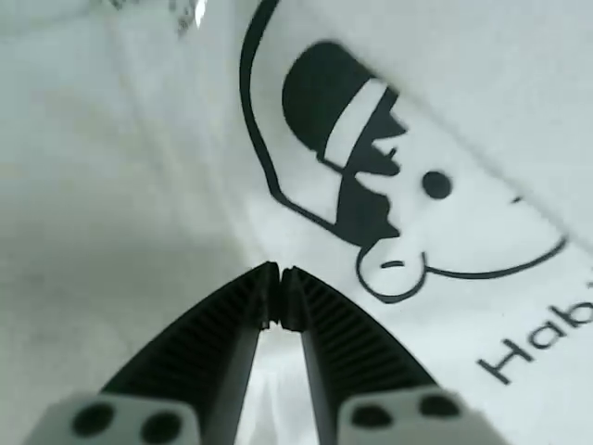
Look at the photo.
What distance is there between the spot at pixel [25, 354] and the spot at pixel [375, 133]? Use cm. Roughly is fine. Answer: Close to 16 centimeters.
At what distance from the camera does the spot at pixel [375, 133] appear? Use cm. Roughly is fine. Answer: About 16 centimeters from the camera.
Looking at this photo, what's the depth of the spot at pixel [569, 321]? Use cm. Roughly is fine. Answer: 18 centimeters, roughly.
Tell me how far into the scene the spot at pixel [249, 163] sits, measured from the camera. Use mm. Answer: That's 155 millimeters.
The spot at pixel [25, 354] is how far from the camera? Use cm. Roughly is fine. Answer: It's 17 centimeters away.
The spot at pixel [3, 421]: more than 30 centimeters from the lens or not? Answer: no
